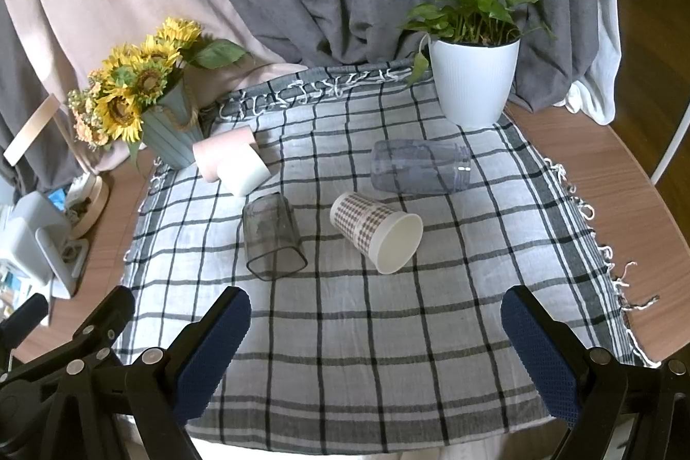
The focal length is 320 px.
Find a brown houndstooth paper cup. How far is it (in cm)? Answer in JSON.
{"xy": [386, 234], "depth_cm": 31.2}
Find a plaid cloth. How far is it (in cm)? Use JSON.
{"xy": [351, 359], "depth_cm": 29.8}
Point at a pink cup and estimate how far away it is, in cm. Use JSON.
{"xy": [211, 150], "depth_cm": 45.6}
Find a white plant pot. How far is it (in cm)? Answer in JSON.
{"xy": [472, 78], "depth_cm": 40.7}
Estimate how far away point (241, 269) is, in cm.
38.6
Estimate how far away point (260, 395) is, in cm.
28.0
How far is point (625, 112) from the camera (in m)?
0.406
